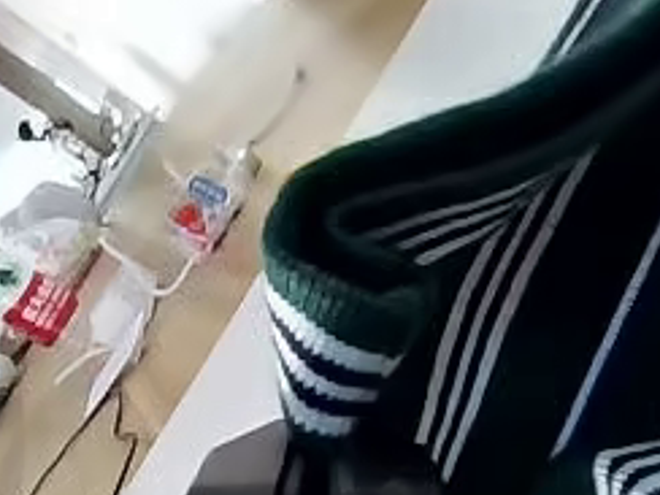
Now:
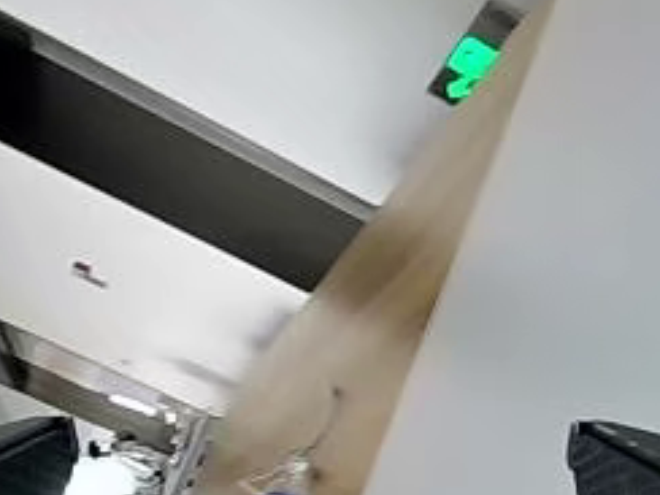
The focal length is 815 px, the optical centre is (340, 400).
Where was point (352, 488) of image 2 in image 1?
hidden
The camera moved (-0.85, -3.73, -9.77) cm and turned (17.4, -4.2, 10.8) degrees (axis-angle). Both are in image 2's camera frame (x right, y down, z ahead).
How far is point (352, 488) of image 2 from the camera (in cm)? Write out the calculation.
Same point in image 1: hidden, so can't triangulate
Estimated depth ≈ 57.7 cm
